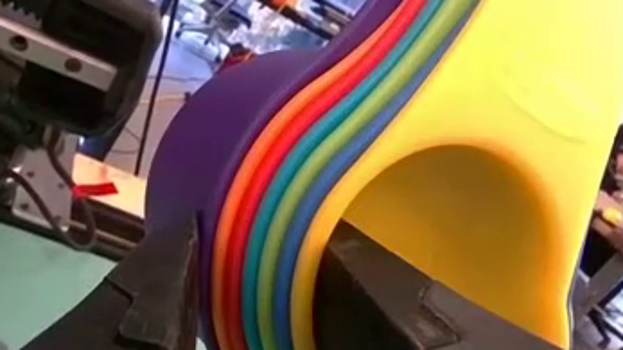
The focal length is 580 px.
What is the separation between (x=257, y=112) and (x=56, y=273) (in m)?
0.41

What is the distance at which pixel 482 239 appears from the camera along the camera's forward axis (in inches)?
4.62

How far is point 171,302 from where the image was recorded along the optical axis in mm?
68

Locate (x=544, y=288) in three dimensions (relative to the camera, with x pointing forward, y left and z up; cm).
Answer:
(11.4, -4.0, -2.0)

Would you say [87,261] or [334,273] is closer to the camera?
[334,273]

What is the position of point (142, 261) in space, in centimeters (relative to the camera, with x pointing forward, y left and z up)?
(7.9, 2.3, -1.2)

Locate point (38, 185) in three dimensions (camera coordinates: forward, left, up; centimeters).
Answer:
(46.7, 23.1, -1.0)

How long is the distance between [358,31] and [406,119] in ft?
0.06

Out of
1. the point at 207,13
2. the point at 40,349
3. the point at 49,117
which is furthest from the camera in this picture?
the point at 207,13

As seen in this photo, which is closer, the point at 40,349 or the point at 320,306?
the point at 40,349

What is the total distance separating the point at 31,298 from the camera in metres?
0.41

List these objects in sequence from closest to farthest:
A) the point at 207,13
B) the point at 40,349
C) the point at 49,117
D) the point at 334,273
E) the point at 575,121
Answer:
the point at 40,349 → the point at 334,273 → the point at 575,121 → the point at 49,117 → the point at 207,13

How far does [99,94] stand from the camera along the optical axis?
0.20m

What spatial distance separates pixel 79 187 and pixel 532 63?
0.49 m

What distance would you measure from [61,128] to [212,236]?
142 mm

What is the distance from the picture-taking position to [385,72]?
3.71 inches

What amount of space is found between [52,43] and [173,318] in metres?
0.15

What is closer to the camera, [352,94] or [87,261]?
[352,94]

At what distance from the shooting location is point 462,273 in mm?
120

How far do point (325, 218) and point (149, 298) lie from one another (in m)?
0.03

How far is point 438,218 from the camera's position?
118mm

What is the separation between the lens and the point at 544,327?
11.5cm

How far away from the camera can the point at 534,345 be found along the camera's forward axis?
0.220 ft
